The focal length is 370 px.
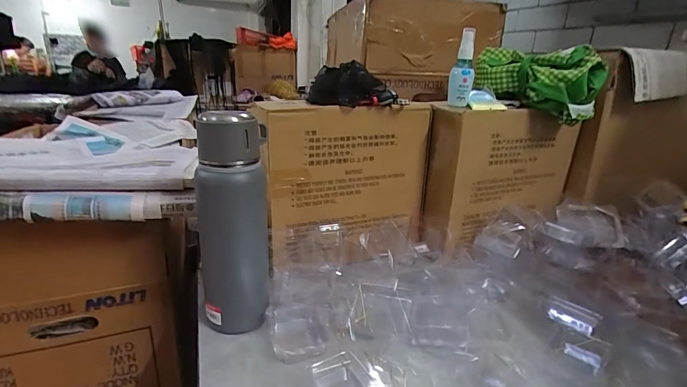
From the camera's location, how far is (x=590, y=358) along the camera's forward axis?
456mm

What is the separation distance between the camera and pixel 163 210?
0.499 m

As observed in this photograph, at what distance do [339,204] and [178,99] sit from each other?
130.1 centimetres

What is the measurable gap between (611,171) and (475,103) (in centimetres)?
29.3

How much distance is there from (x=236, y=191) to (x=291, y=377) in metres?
0.218

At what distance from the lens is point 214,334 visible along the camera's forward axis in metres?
0.482

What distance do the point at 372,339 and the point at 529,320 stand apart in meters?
0.223

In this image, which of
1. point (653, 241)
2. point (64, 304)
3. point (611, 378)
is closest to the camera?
point (611, 378)

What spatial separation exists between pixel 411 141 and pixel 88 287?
56.8cm

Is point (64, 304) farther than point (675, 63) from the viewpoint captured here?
No

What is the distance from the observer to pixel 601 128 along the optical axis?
2.215 ft

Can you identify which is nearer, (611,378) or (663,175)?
(611,378)

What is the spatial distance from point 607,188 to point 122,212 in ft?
2.634

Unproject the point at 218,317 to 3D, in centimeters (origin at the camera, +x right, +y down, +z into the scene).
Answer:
(-15.9, 15.7, 47.3)

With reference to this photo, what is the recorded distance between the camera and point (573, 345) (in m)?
0.471

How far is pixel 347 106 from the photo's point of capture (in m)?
0.558

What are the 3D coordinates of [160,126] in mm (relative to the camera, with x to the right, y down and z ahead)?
(-528, -193, 1073)

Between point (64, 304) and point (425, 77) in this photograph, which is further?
point (425, 77)

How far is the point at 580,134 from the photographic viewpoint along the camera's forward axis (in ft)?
2.283

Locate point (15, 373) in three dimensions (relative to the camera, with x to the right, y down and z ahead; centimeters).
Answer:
(-51.0, 27.9, 57.9)

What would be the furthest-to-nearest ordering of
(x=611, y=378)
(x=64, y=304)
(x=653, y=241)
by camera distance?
(x=653, y=241)
(x=64, y=304)
(x=611, y=378)

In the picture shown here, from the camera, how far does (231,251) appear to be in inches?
17.76

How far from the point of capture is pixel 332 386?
414 millimetres
